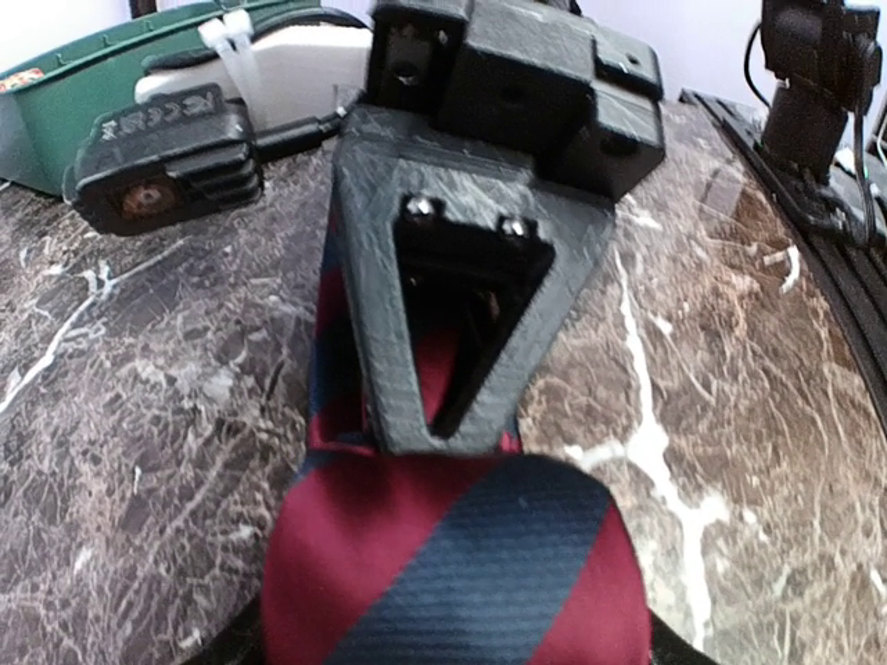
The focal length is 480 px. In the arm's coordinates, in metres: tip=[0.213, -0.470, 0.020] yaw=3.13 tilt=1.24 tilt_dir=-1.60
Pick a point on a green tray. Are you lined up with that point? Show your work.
Green tray: pixel (90, 75)
Where the gripper would land if lowered vertically: (441, 596)
Gap right in the picture ≈ -0.207 m
Gap up in the picture ≈ 0.221 m
Picture right, in the arm's axes = (cos(yaw), sin(yaw)) = (cos(3.13), sin(3.13)) = (-1.000, 0.012)
Picture up, in the arm's axes = (-sin(yaw), cos(yaw)) = (-0.012, -1.000)
Move = gap right * picture right + gap up * picture up = -0.207 * (-1.000, 0.012) + 0.221 * (-0.012, -1.000) = (0.204, -0.223) m
Goal = tip + move = (0.213, -0.470) + (0.204, -0.223) = (0.417, -0.693) m
Distance to move = sqrt(0.204^2 + (-0.223)^2) = 0.302 m
Lined up (within 0.02 m)? 0.302 >= 0.02, so no
